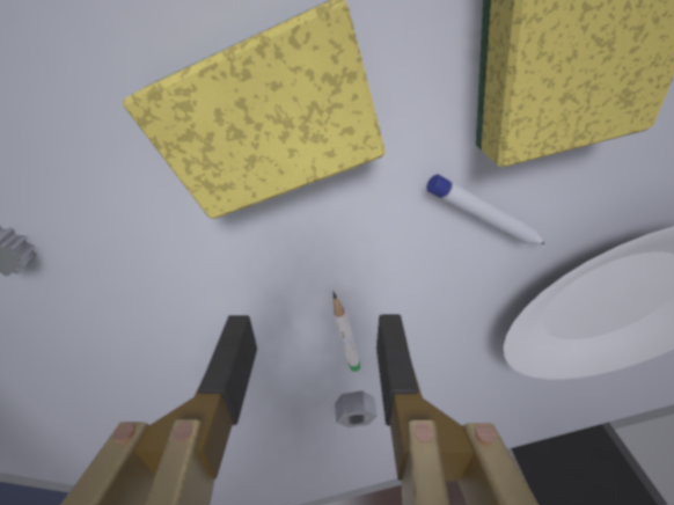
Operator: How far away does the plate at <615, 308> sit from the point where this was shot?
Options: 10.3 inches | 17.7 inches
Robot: 10.3 inches
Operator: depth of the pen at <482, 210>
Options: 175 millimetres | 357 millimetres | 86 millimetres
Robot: 175 millimetres
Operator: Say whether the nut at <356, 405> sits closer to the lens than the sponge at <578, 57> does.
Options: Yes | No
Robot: No
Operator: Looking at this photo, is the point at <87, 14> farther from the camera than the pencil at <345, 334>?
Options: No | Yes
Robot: No
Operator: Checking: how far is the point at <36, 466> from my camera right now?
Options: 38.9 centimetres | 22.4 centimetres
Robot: 38.9 centimetres
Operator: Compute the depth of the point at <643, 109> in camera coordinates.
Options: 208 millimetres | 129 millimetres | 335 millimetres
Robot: 129 millimetres
